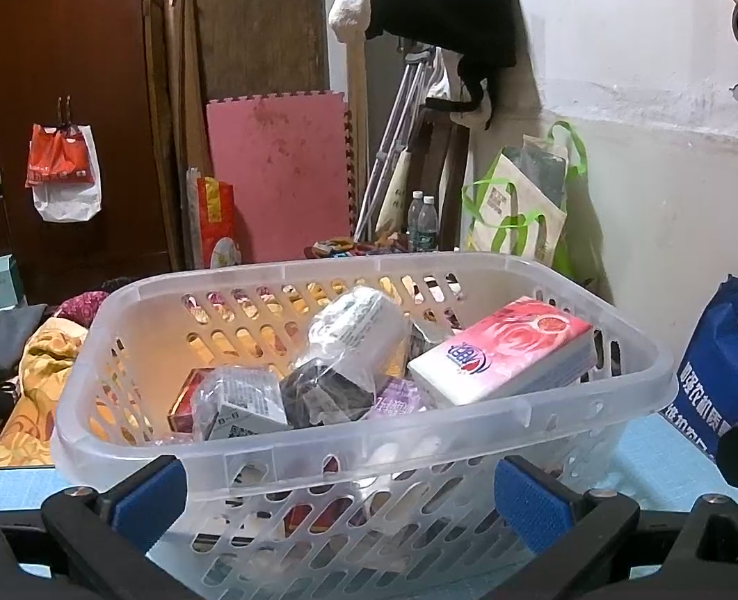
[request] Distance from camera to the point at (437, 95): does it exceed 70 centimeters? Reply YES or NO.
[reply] YES
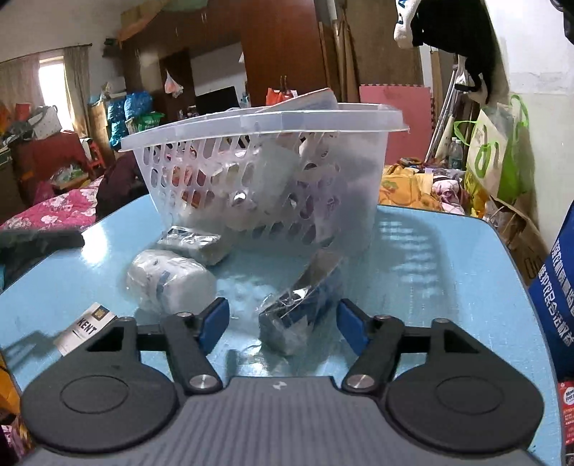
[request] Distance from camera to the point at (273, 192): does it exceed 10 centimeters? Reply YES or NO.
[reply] YES
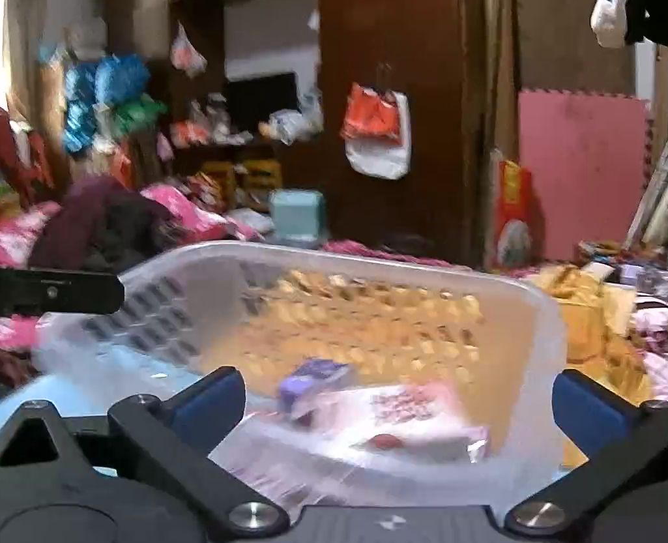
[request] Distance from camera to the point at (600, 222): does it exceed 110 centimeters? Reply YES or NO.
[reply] YES
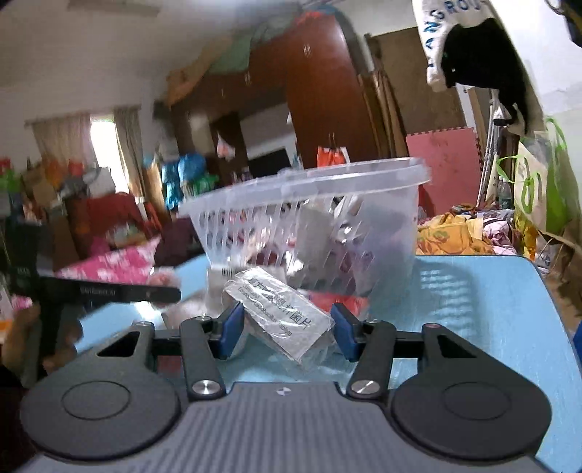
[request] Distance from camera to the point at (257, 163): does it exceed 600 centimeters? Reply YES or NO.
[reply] NO
